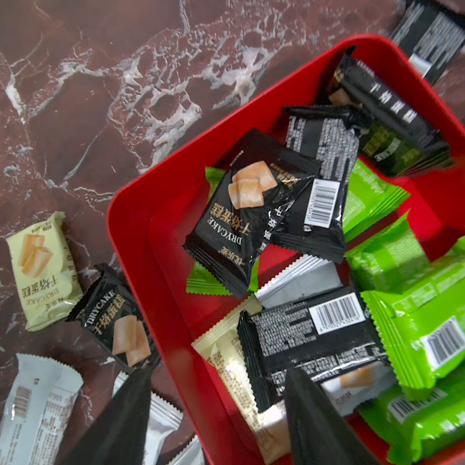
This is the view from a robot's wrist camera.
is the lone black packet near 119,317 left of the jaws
Yes
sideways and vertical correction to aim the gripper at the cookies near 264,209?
Right: 3.0cm, then up: 2.7cm
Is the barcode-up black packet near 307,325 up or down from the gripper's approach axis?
Down
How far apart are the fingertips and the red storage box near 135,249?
10.2cm
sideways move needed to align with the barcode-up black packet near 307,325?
Right: 5.4cm
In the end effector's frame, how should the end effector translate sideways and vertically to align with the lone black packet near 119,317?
Left: 6.9cm, then down: 4.8cm
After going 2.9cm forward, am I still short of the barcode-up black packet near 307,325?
Yes
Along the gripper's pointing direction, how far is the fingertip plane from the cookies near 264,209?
8.6cm
